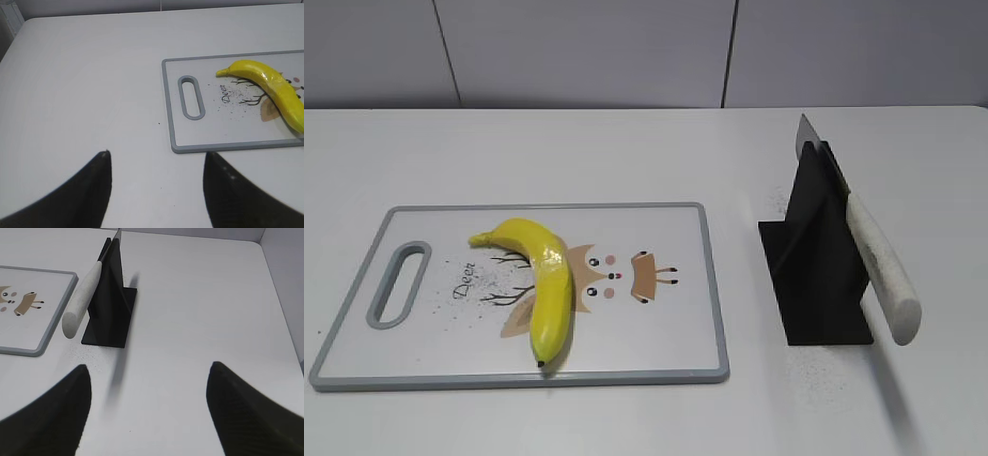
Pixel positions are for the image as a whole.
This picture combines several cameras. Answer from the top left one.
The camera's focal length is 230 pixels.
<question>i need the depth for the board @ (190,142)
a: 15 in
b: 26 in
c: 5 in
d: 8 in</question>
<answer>a</answer>
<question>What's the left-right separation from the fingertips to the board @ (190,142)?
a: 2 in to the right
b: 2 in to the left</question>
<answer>a</answer>
